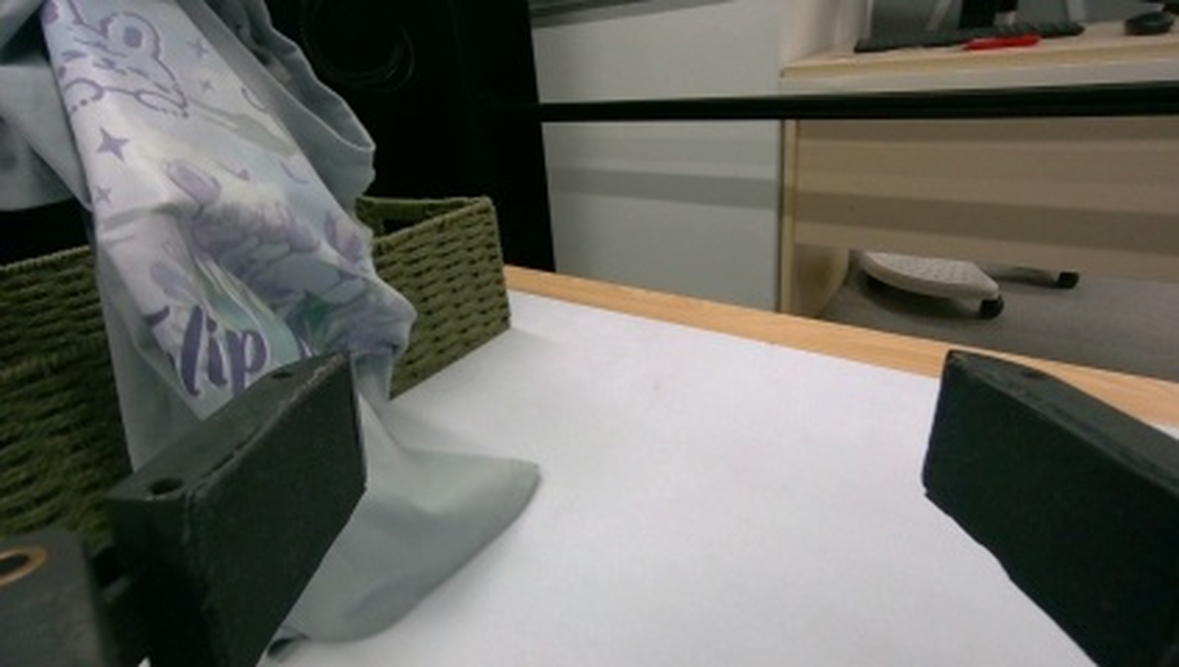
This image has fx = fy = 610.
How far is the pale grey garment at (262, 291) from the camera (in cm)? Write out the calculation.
Real size ~ 13.0 cm
Edges: (114, 367), (366, 238)
Apparent size = sqrt((366 - 114)**2 + (367 - 238)**2) = 283 px
Depth = focal length * real size / apparent size = 610 * 13.0 / 283 = 28.0 cm
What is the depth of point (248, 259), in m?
0.279
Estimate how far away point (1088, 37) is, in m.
1.146
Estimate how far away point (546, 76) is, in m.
1.683
